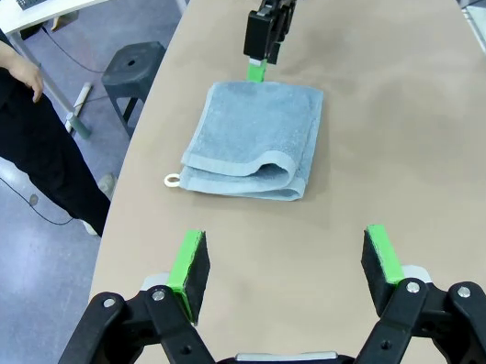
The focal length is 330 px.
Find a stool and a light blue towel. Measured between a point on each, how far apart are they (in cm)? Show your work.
Stool: pixel (128, 77), depth ≈ 128.1 cm
Light blue towel: pixel (251, 148), depth ≈ 45.4 cm
Offset in the image plane ≈ 68.7 cm
Depth offset = 128.1 − 45.4 = 82.7 cm
Straight-line distance = √(offset in the image plane² + depth offset²) = √(68.7² + 82.7²) = 107.5 cm
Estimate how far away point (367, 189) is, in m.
0.405
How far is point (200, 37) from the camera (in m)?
0.612
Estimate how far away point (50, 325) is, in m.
1.133
